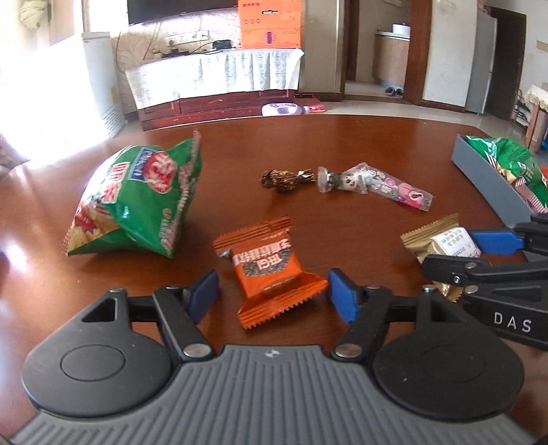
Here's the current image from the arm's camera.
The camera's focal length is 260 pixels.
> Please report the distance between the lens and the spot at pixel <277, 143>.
34.6 centimeters
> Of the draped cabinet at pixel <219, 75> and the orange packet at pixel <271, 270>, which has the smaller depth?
The orange packet
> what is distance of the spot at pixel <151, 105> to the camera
162.0 centimeters
